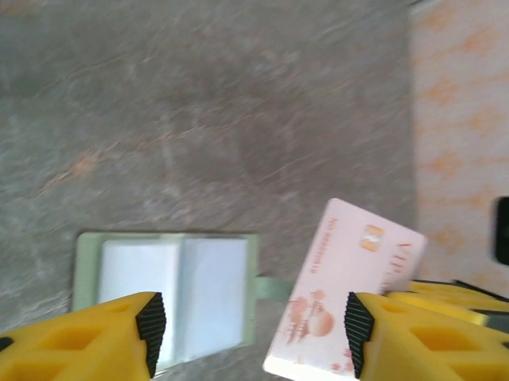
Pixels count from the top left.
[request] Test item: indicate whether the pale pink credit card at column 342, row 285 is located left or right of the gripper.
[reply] Right, that's it.
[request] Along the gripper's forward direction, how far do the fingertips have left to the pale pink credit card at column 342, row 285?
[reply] 4.2 cm ahead.
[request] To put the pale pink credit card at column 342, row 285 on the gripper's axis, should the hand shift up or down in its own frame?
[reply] It's down in the gripper's frame.
